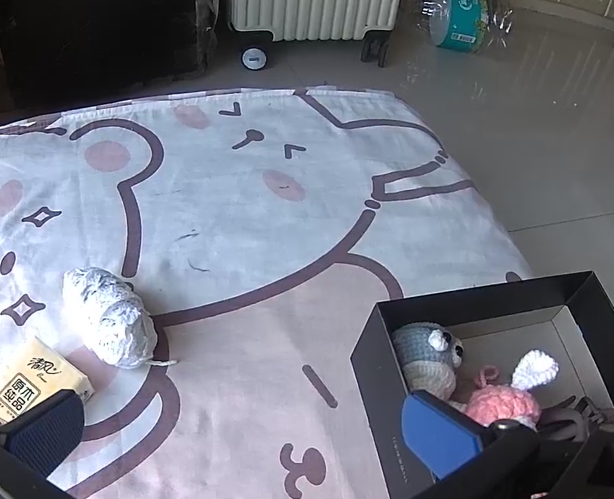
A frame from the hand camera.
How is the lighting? Soft, fairly dim daylight
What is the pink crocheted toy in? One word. Box
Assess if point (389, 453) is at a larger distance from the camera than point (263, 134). No
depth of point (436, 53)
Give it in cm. Close to 109.3cm.
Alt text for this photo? A gripper's view of a cartoon-print cloth with a ball of white yarn, a tissue pack and an open box of crocheted toys.
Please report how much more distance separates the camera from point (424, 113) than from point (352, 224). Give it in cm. Point (424, 113) is farther by 47.7cm.
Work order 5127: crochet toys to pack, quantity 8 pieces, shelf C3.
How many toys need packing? The work order calls for 8 pieces to be packed.
